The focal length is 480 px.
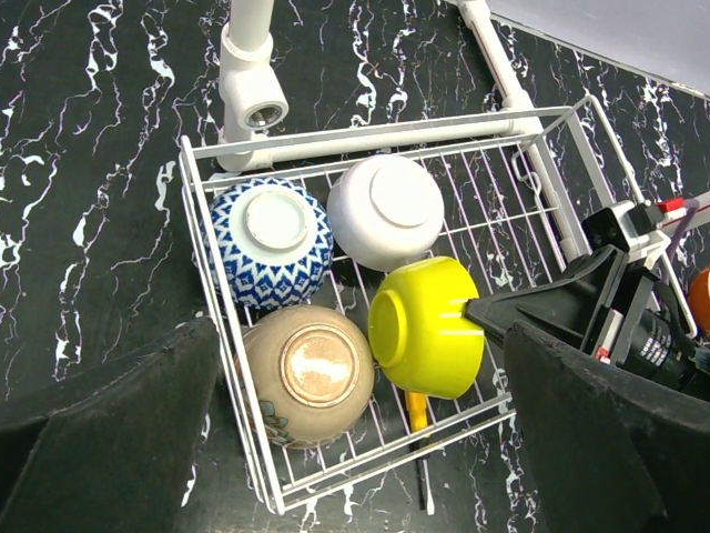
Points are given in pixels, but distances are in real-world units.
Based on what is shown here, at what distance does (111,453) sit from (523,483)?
0.479 m

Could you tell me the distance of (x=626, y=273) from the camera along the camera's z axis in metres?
0.335

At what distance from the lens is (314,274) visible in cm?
39.1

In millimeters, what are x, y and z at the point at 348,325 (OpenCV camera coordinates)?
(-4, 45, 365)

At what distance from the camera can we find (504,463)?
47.5 cm

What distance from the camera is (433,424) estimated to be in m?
0.423

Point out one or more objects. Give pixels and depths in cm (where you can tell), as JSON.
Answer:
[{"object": "dish rack", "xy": [196, 222]}, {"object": "yellow-green bowl", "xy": [425, 327], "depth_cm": 33.0}, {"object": "upturned blue-white bowl", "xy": [273, 245], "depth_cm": 36.0}]

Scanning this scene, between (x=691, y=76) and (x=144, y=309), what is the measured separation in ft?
2.832

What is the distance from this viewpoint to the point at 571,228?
1.856 feet

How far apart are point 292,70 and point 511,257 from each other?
32.6 cm

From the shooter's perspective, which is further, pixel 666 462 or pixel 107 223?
pixel 107 223

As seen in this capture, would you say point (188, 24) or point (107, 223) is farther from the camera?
point (188, 24)

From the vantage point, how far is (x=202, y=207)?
31.5 centimetres

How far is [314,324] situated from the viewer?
13.86 inches

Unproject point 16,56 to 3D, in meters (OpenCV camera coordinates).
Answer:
(-0.312, -0.194, 0.446)

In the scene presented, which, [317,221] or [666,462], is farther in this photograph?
[317,221]

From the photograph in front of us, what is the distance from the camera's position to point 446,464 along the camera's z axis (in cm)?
45.7

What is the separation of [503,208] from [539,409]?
48.1cm
